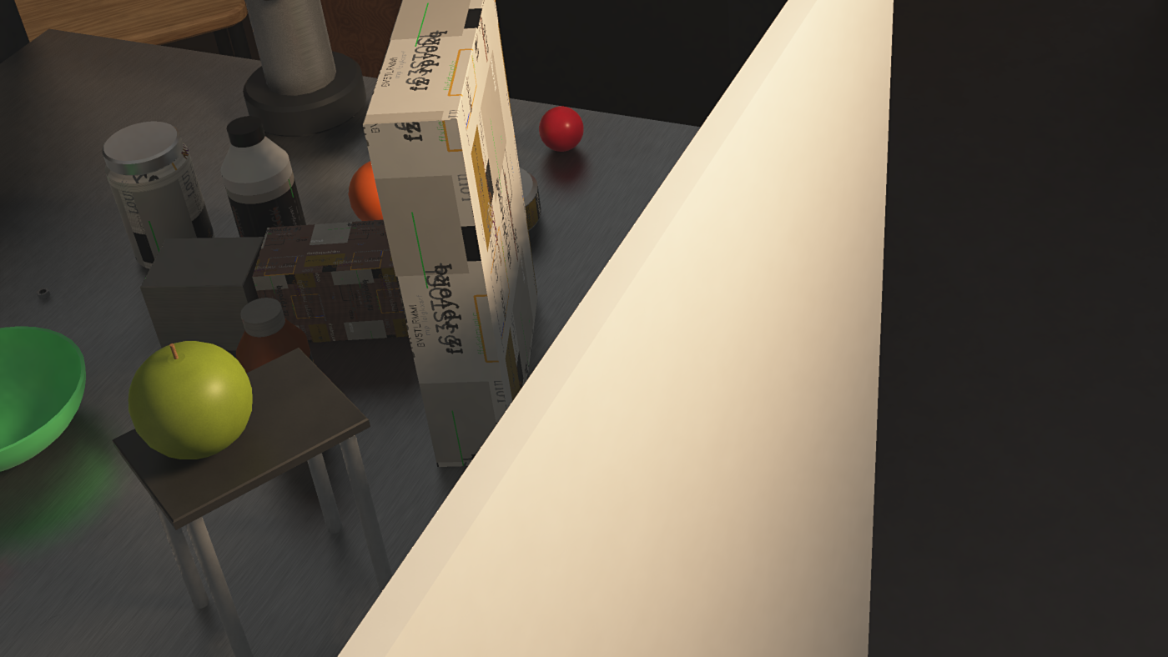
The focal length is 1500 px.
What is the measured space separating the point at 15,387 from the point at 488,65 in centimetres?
49.3

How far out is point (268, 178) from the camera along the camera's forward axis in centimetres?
128.7

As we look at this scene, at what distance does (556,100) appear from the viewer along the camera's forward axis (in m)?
2.66

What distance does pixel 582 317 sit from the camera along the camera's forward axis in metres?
0.82

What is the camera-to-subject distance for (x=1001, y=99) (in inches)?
120.86

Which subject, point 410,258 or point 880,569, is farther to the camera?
point 880,569

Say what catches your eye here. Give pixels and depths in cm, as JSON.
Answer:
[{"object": "box", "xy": [333, 280], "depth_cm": 120.7}, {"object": "bottle", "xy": [259, 180], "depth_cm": 128.4}]

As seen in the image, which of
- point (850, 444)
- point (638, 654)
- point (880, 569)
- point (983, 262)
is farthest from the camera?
point (983, 262)

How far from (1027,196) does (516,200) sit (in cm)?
186.3

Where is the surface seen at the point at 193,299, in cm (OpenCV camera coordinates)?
(-31.7, -2.3, 121.9)

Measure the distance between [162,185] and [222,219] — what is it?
0.396 feet

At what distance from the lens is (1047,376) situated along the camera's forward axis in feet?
7.93

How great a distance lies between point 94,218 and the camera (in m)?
1.43

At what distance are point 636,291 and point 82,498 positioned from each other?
1.691ft

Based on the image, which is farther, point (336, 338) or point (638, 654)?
point (336, 338)

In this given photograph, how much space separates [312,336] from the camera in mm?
1245

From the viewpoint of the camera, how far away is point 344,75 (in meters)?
1.53

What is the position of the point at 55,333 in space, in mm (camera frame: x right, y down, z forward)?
(-428, 4, 1215)
